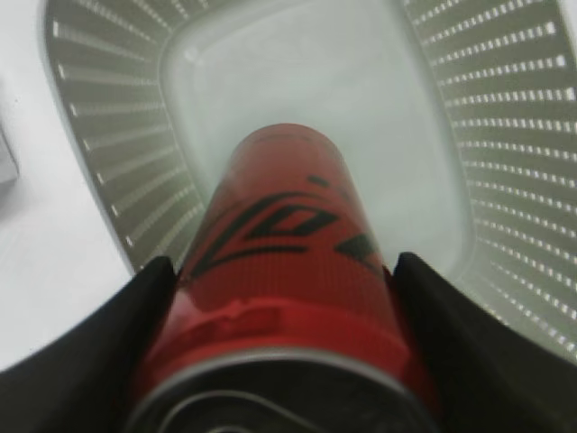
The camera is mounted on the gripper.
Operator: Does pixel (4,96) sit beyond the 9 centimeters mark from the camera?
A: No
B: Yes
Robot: B
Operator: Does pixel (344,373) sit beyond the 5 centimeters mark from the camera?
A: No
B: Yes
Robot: B
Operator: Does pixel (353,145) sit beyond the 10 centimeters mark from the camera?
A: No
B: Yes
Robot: B
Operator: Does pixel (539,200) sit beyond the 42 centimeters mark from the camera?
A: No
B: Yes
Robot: A
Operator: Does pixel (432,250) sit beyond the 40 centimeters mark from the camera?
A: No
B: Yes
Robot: A
